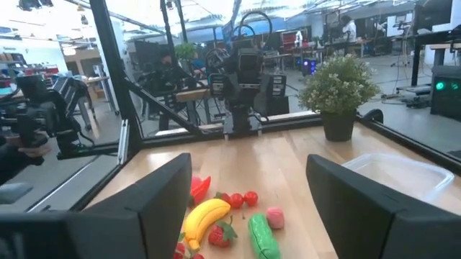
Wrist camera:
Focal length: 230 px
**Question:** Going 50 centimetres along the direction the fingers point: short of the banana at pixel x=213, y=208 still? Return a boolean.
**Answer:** False

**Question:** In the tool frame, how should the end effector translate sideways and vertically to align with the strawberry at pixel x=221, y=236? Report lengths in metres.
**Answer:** It's 0.022 metres to the left and 0.201 metres down in the gripper's frame.

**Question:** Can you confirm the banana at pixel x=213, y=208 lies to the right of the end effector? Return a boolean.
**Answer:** False

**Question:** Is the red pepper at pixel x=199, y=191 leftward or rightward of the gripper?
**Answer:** Left for the red pepper at pixel x=199, y=191.

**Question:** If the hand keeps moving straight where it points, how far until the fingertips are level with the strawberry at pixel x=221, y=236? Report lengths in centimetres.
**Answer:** Around 15.8 centimetres forward.

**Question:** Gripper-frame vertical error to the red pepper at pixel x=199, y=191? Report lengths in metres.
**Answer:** It's 0.216 metres down in the gripper's frame.

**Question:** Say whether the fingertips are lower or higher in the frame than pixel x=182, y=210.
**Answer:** In the frame, the fingertips appear higher than pixel x=182, y=210.

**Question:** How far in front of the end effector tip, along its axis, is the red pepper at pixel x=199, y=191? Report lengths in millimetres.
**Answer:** Looks like 286 millimetres.

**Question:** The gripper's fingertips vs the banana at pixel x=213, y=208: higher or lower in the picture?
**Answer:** In the picture, the gripper's fingertips appear higher than the banana at pixel x=213, y=208.

